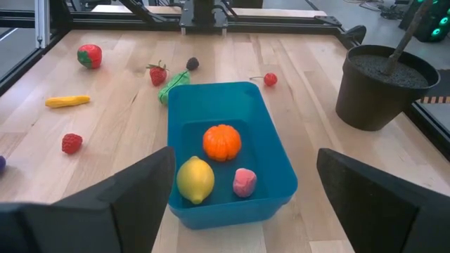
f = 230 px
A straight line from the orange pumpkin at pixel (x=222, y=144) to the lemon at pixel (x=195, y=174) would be 2.4 in long.
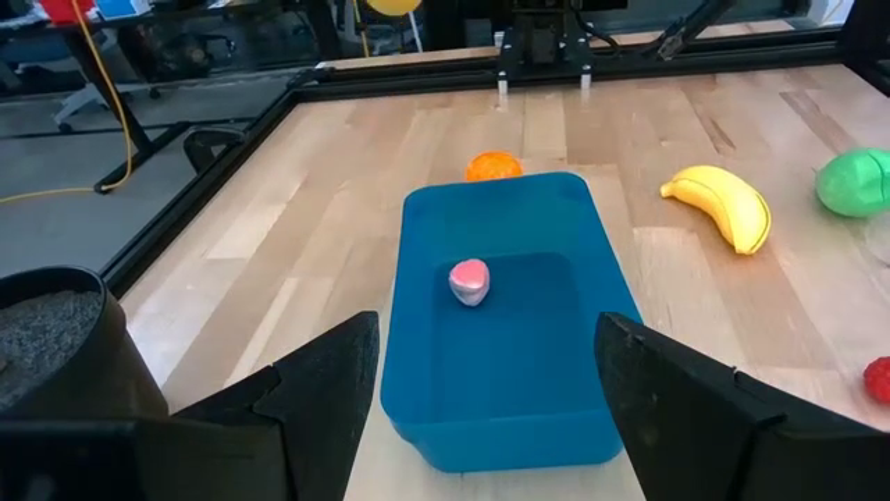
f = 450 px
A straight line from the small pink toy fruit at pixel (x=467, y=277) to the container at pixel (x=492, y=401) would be 3.4 in long.
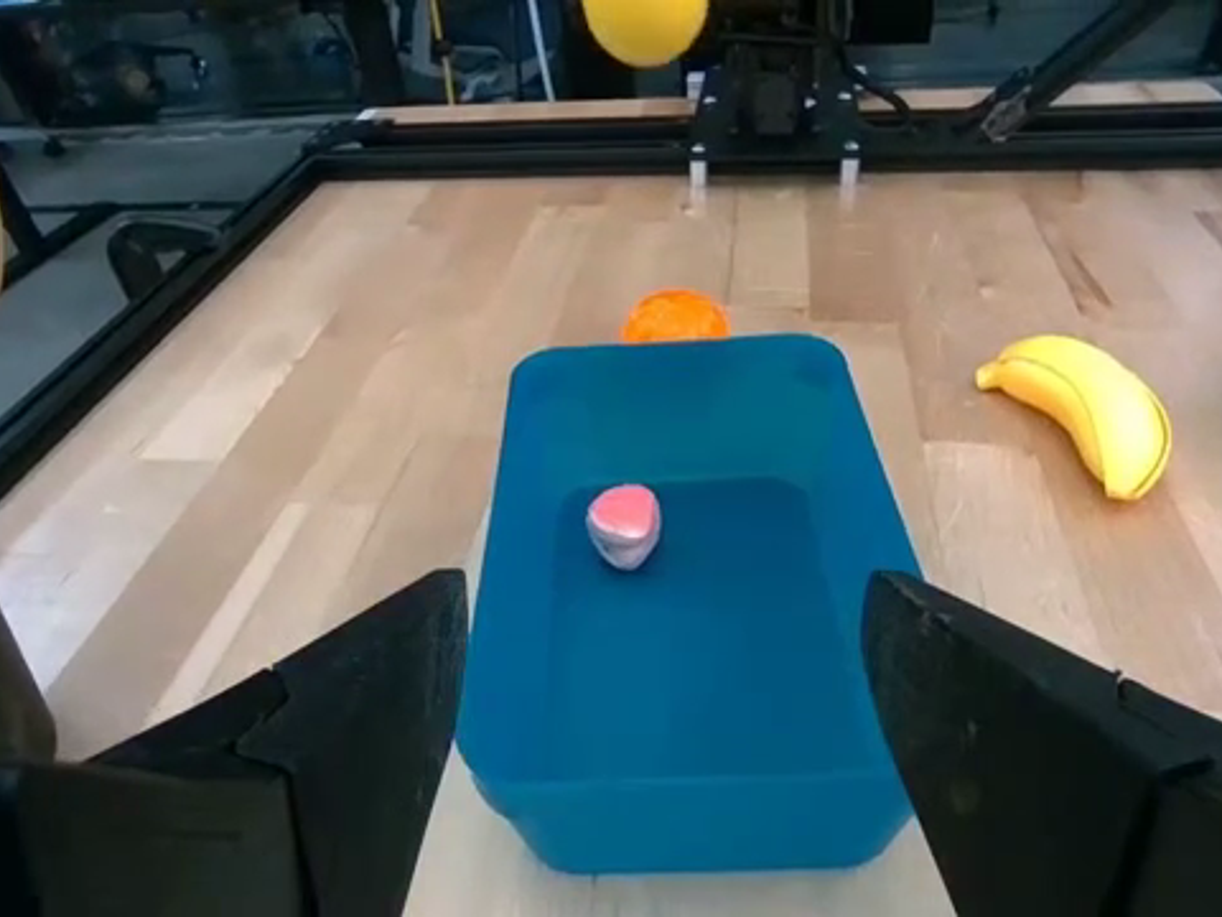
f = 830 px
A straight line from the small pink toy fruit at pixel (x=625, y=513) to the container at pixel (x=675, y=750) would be 3.5 in long.
